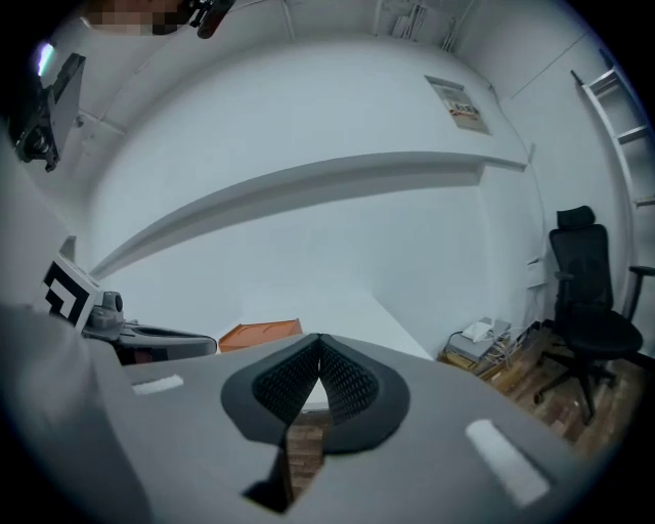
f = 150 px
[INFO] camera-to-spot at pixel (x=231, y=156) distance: 71.1 cm
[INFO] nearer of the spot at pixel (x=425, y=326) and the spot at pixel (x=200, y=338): The spot at pixel (x=200, y=338)
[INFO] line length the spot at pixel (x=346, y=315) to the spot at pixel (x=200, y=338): 59.8 cm
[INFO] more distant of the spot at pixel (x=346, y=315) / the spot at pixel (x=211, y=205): The spot at pixel (x=211, y=205)
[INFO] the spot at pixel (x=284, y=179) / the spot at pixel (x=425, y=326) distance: 122.8 cm
